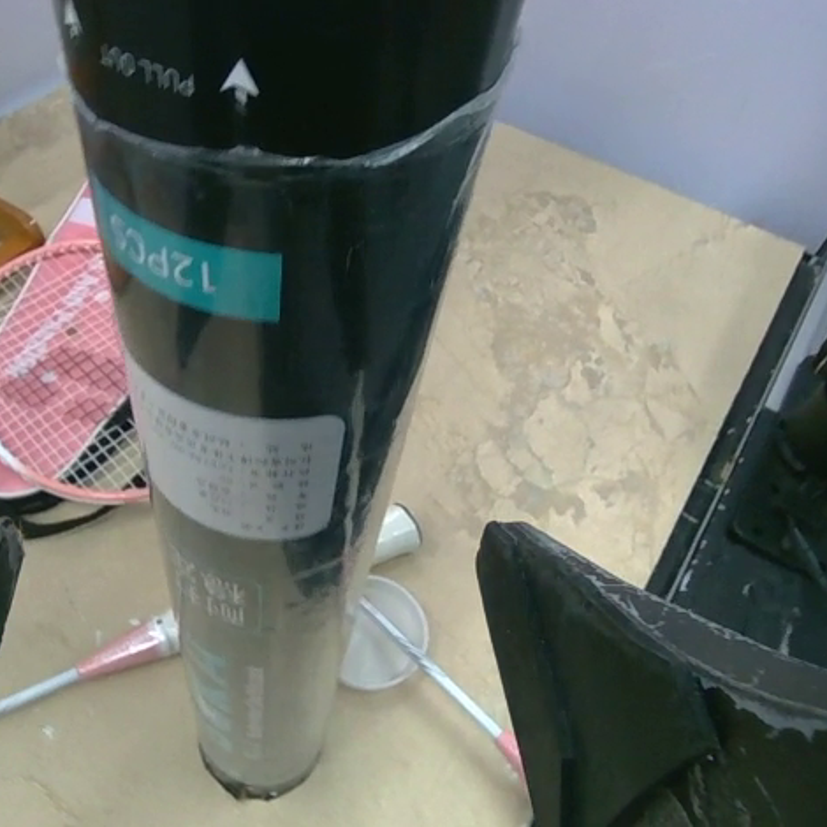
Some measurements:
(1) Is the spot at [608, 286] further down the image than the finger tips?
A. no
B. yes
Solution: A
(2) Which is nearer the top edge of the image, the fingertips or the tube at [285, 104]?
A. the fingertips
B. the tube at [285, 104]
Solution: B
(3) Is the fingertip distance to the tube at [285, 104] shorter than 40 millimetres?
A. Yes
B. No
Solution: B
